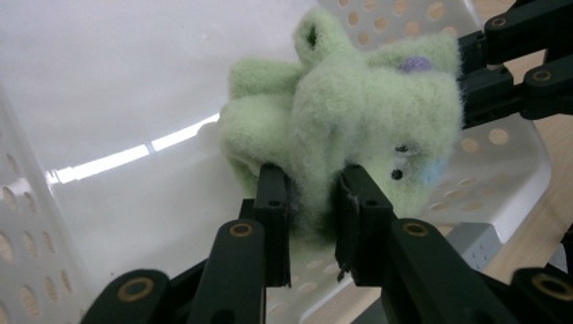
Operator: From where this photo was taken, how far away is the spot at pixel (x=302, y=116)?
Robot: Around 8.3 cm.
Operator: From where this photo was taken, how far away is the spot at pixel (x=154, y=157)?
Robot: Around 14.1 cm.
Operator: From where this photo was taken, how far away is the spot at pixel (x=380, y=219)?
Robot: Around 7.1 cm.
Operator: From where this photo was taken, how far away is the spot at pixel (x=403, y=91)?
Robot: Around 8.9 cm.
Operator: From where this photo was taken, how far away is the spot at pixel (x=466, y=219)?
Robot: Around 12.2 cm.
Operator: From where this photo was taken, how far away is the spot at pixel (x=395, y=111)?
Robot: Around 8.8 cm.
